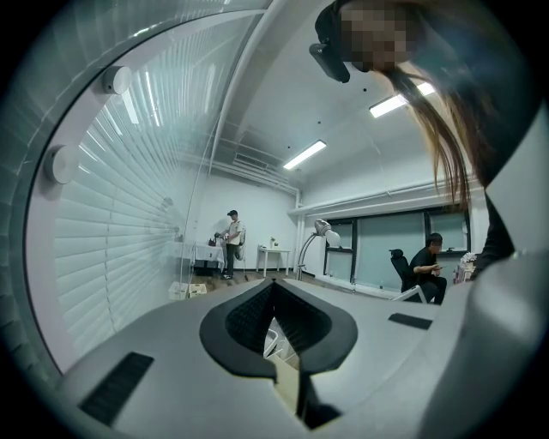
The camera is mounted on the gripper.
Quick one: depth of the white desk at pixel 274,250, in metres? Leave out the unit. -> 3.58
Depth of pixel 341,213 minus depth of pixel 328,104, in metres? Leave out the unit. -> 1.36
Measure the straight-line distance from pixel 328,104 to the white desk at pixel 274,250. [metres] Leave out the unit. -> 3.61
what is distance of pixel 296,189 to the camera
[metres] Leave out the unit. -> 4.23
